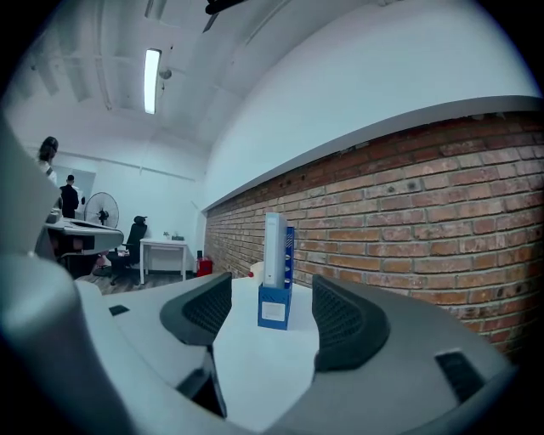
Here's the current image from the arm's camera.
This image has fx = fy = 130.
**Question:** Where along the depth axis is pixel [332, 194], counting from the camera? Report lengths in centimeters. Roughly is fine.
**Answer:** It's about 61 cm away.

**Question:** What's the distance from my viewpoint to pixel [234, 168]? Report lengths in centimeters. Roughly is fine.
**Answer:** About 132 cm.

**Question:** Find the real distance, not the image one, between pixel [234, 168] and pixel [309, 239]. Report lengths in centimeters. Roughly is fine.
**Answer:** I get 110 cm.

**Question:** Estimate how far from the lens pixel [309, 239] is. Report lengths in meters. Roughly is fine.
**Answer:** Close to 0.68 m.

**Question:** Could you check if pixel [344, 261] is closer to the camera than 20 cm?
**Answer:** No

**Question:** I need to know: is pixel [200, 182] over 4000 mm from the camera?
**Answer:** No

